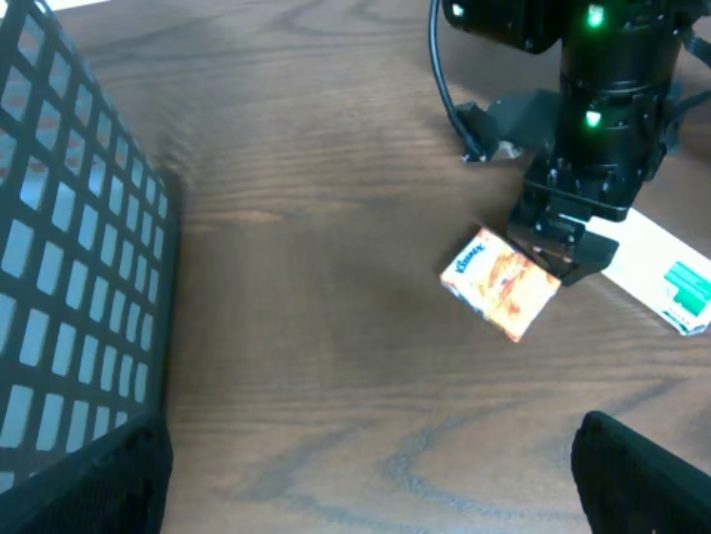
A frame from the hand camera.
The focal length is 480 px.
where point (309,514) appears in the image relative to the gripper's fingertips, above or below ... below
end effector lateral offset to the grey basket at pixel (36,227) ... 166 mm to the left
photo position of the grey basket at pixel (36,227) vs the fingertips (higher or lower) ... higher
